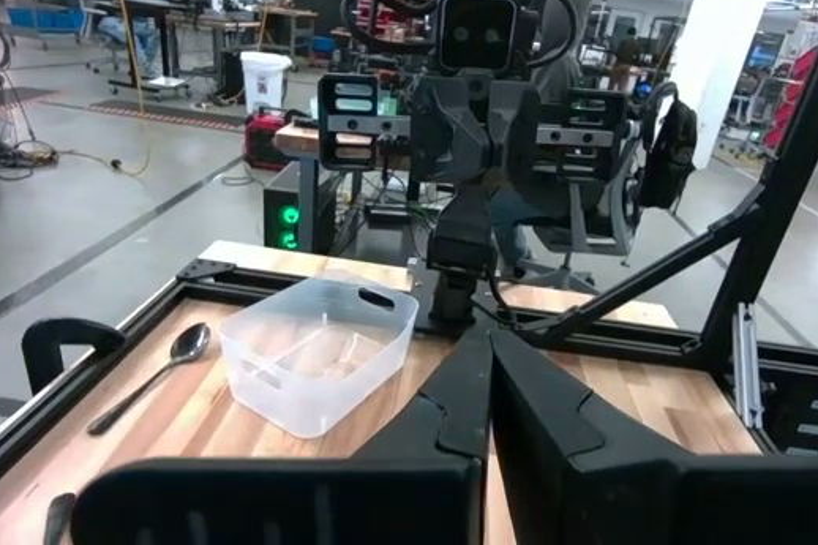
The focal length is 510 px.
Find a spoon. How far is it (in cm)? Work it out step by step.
Location: (190, 345)
Edges: (102, 433), (207, 328)
Size in pixels = sqrt((207 - 102)^2 + (433 - 328)^2) = 148 px
True size ≈ 16.2 cm
Depth = focal length * true size / size in pixels = 510 * 16.2 / 148 = 55.8 cm
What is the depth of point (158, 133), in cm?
450.5
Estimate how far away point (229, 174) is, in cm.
380.8
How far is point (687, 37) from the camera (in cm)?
460.6
